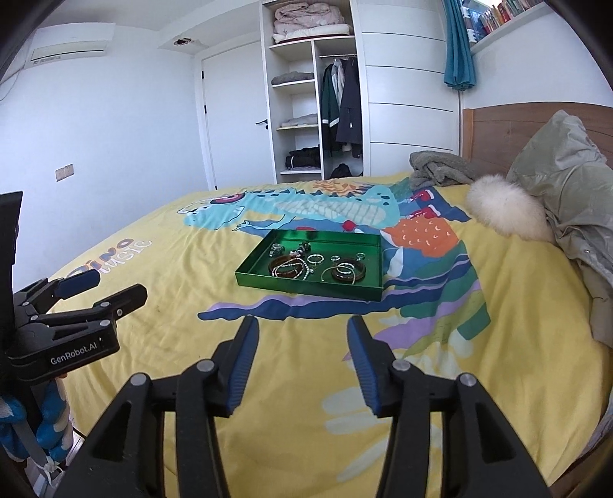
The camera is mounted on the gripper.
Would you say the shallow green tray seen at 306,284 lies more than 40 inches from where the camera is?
Nope.
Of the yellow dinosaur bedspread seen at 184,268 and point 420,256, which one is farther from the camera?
The yellow dinosaur bedspread seen at 184,268.
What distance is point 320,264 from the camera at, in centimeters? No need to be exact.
~54 centimeters.
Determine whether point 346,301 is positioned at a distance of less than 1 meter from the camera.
Yep.
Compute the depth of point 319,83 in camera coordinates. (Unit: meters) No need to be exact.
~1.43 meters.
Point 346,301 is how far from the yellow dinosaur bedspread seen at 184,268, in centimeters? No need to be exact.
~42 centimeters.
